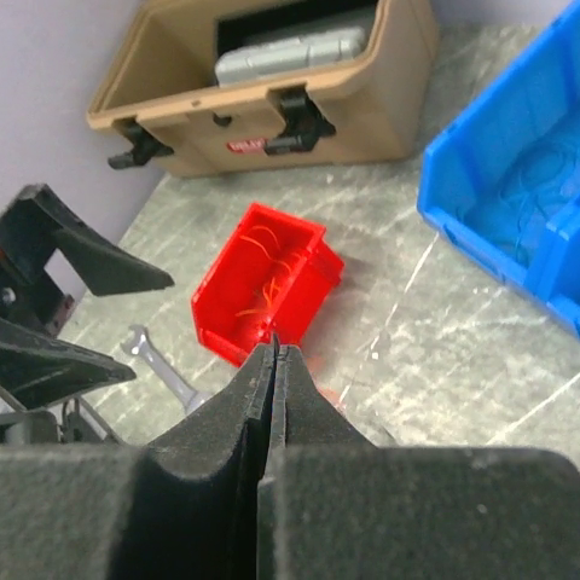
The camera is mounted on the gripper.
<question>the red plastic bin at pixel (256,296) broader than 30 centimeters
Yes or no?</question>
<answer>No</answer>
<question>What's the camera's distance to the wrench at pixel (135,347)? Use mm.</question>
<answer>739</answer>
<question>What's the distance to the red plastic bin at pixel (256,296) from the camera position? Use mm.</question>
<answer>668</answer>
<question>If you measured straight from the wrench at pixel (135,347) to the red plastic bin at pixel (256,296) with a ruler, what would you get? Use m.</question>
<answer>0.203</answer>
